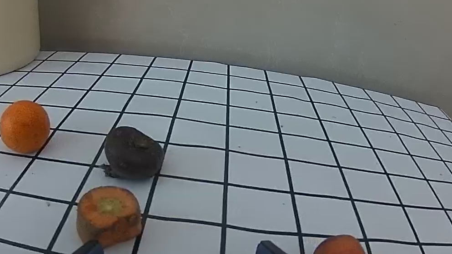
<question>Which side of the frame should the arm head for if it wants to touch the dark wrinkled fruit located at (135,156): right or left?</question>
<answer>left</answer>
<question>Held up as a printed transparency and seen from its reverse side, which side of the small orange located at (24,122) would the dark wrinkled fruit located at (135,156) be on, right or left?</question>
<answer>left</answer>
